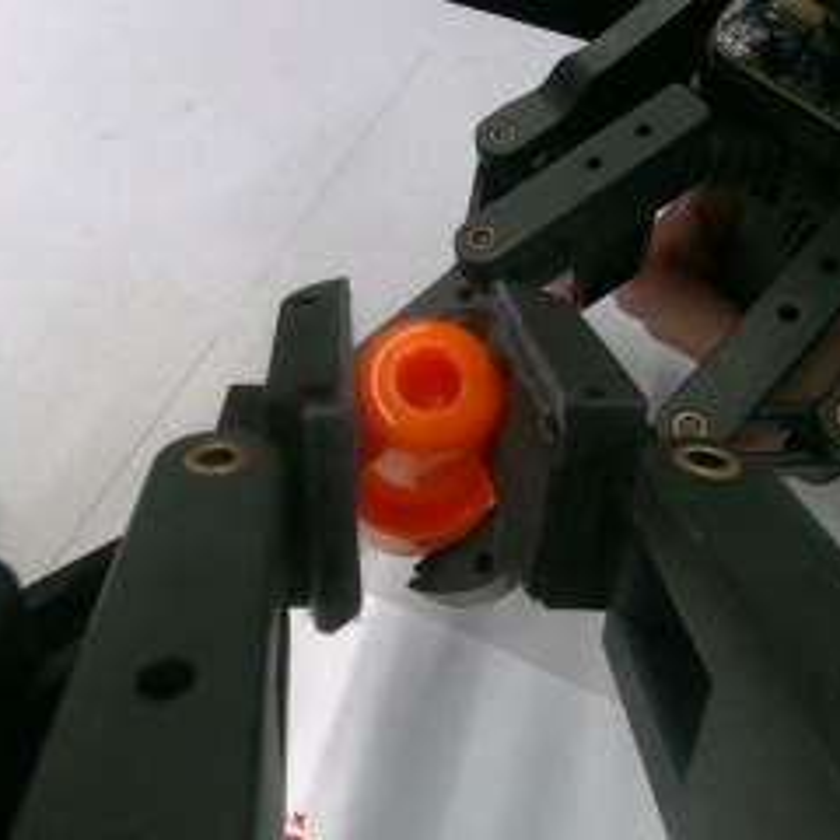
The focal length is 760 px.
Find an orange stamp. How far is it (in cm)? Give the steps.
Pixel: (425, 435)
Endpoints: (430, 320), (430, 551)
Span in the image = 551 − 320 = 231 px
True span ≈ 3.2 cm
Distance = focal length × true span ÷ span in the image = 760 × 3.2 ÷ 231 = 10.5 cm
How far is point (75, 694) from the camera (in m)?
0.050
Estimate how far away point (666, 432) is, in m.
0.113
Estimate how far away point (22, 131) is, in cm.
28.4
